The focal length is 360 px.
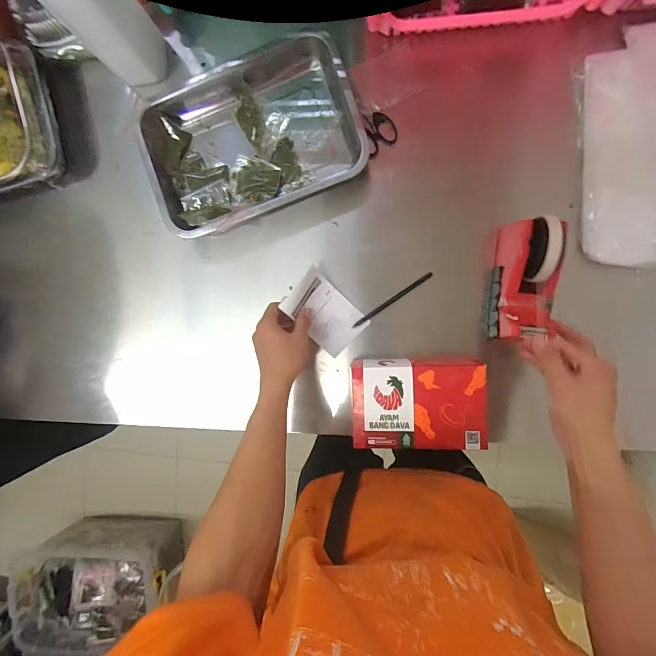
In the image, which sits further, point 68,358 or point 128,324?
point 128,324

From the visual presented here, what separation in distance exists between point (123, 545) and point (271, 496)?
1.28m

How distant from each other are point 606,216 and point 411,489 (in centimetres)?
44.3

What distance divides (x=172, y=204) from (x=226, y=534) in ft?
1.48

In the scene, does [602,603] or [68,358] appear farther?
[68,358]

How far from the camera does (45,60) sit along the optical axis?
1.881 feet

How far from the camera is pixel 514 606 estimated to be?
0.895 feet

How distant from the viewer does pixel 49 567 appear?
1285 mm

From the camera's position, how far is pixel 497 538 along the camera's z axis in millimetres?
401

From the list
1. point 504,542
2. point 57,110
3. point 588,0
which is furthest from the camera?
point 57,110

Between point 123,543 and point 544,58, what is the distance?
1.75m

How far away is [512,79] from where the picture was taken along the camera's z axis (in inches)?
21.99

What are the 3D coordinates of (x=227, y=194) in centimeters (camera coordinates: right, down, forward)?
(-15.5, -20.6, 55.3)

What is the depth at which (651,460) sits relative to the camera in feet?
3.30

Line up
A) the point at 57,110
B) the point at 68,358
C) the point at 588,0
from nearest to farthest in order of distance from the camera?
the point at 588,0, the point at 57,110, the point at 68,358

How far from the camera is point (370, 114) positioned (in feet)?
1.76

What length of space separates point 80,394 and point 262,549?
103.7 centimetres

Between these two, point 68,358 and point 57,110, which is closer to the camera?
point 57,110

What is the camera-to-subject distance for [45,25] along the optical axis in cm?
53.9

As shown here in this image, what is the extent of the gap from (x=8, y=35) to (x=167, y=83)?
0.22 meters

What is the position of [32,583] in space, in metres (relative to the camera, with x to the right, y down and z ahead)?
(-1.038, 0.896, 1.258)

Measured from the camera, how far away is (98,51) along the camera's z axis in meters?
0.49

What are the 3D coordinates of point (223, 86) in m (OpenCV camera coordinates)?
(-0.155, -0.359, 0.533)
